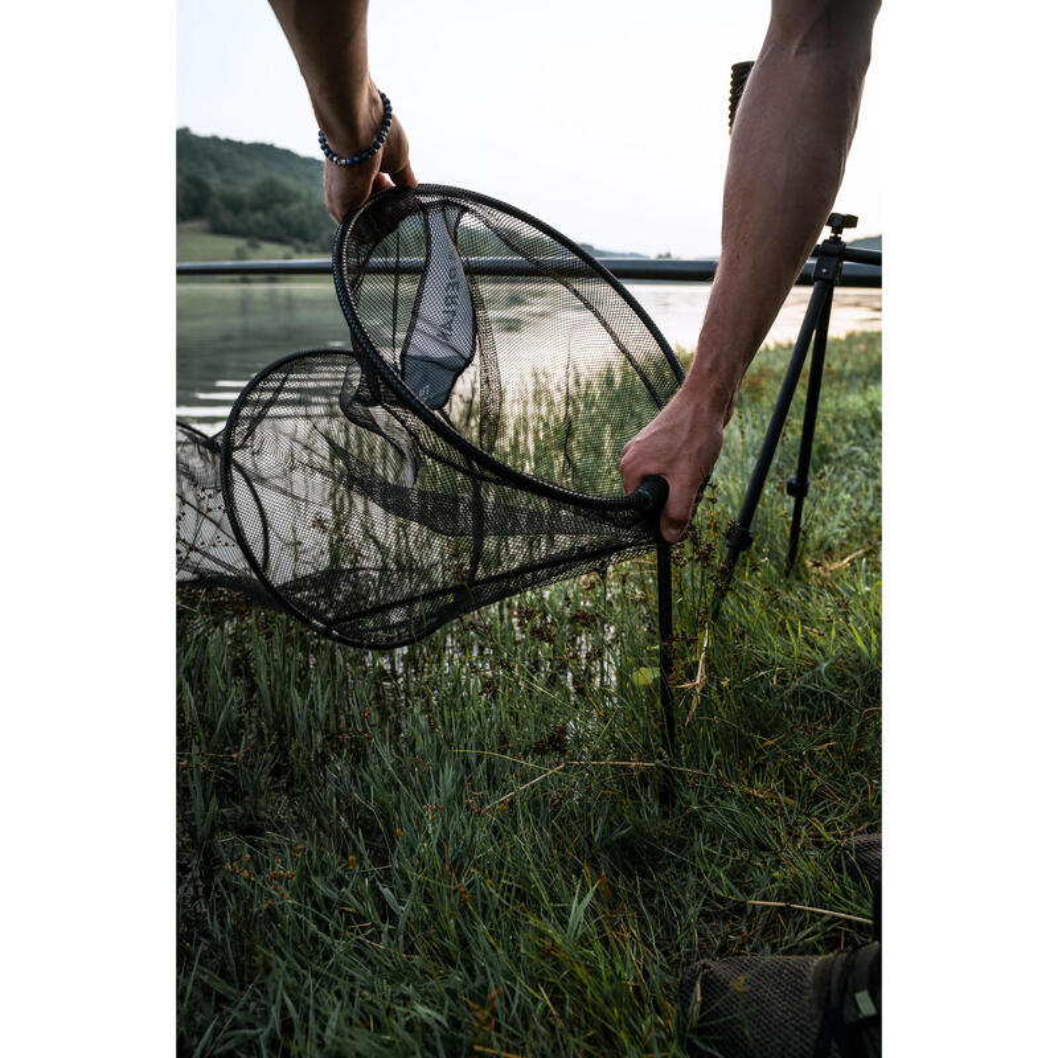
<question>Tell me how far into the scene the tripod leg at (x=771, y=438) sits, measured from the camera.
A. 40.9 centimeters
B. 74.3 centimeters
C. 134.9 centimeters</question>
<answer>C</answer>
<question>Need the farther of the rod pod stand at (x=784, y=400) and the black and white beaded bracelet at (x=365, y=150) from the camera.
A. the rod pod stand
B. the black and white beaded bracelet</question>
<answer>A</answer>
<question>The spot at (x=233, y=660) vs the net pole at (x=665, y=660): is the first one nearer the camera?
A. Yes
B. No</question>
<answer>B</answer>
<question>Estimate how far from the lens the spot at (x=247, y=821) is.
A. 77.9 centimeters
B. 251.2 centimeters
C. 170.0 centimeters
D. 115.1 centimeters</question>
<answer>D</answer>
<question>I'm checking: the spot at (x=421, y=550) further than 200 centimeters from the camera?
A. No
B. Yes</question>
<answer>A</answer>
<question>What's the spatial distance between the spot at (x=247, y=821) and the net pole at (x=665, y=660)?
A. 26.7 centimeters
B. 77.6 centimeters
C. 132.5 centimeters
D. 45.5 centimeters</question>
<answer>D</answer>
